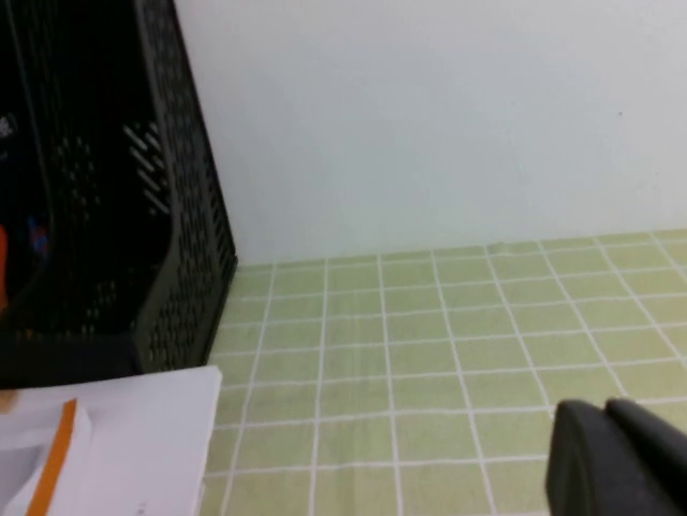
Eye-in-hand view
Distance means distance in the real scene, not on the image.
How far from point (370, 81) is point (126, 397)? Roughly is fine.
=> About 315 millimetres.
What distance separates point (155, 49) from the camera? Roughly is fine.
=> About 432 millimetres.
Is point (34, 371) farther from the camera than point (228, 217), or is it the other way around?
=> Point (228, 217).
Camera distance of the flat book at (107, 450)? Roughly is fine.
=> About 290 millimetres.
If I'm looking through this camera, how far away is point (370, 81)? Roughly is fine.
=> About 514 millimetres.
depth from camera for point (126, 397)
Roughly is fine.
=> About 318 millimetres.
